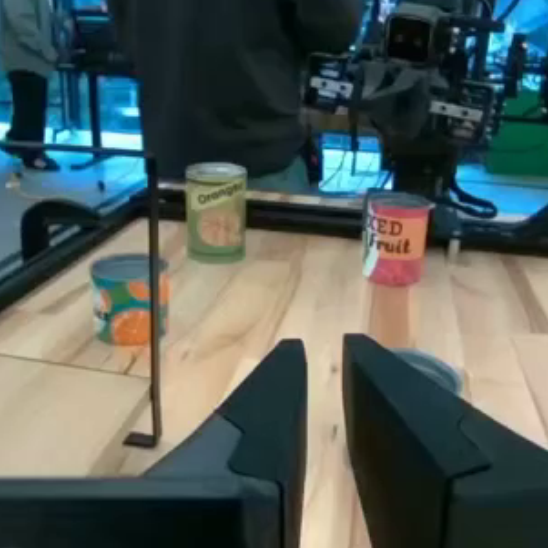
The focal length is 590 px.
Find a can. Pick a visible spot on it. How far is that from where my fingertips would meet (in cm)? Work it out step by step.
Where the fingertips would meet: at (320, 363), depth ≈ 11.0 cm
Can: at (217, 179), depth ≈ 62.9 cm
Forward = object depth - fingertip depth = 62.9 - 11.0 = 51.9 cm
Right of the fingertips ≈ -6.2 cm
Down from the fingertips ≈ -10.5 cm
Straight-line distance = √(forward² + right² + down²) = √(51.9² + (-6.2)² + (-10.5)²) = 53.3 cm
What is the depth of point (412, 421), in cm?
7.1
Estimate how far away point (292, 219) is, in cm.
77.1
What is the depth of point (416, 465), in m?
0.068
